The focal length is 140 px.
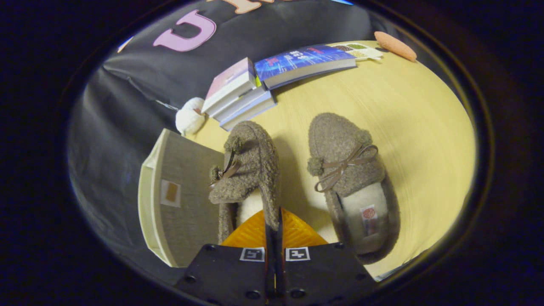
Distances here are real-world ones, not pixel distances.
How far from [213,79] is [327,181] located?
839 millimetres

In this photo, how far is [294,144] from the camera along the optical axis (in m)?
0.262

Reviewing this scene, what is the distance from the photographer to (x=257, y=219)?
115mm

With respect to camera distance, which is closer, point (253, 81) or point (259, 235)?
point (259, 235)

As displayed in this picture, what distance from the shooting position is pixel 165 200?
135 millimetres

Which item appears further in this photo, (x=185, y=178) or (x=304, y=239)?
(x=185, y=178)

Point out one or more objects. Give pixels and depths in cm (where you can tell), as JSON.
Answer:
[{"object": "blue-covered book", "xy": [304, 63], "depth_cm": 26.1}, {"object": "yellow table", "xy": [425, 136]}, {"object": "grey storage box", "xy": [191, 212], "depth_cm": 16.5}, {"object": "white fluffy ball", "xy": [190, 117], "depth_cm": 43.1}]

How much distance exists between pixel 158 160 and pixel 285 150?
0.224 meters

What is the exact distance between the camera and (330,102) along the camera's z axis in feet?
0.837

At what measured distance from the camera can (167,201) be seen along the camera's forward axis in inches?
5.44

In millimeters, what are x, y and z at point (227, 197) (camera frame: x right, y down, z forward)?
(-46, 43, 122)

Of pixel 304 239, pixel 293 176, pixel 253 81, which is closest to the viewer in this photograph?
pixel 304 239

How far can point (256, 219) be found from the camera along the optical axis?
11.6cm

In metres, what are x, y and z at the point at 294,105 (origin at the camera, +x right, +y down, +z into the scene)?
(0.043, -0.141, 0.298)

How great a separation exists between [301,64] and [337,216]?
14.29 inches

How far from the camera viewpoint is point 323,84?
28.0 centimetres

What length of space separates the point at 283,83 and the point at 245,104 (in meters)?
0.112

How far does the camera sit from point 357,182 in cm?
11.8
